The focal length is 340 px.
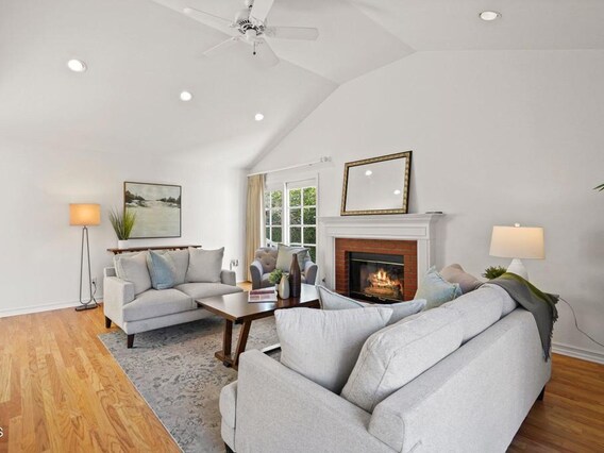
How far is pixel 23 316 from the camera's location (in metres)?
4.22

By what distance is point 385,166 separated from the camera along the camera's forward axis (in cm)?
448

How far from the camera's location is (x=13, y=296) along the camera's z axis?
168 inches

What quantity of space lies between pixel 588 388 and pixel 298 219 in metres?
4.29

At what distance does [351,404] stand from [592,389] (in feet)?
8.07

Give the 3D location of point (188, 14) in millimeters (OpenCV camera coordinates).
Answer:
(-831, -1556, 2470)

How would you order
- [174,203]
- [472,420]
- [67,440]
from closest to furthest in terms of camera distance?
[472,420] < [67,440] < [174,203]

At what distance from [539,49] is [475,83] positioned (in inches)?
23.6

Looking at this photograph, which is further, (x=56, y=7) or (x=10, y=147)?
(x=10, y=147)

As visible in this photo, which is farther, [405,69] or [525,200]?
[405,69]

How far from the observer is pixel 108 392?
2.36 metres

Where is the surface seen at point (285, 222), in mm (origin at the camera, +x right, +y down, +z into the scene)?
(-305, -69, 6211)

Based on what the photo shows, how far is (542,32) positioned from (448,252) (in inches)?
86.7

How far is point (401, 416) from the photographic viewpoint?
943mm

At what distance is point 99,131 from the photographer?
14.8 ft

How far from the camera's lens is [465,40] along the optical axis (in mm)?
3365

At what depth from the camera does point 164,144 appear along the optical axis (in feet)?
17.1

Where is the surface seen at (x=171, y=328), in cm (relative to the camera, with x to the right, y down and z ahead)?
(-147, 114, 379)

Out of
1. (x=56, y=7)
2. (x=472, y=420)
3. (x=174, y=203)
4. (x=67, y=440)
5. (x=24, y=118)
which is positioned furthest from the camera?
(x=174, y=203)

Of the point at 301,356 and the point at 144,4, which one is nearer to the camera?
the point at 301,356

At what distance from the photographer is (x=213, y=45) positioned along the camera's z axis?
3.64 m

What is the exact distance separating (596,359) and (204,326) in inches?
148

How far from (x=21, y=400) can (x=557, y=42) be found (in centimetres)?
495
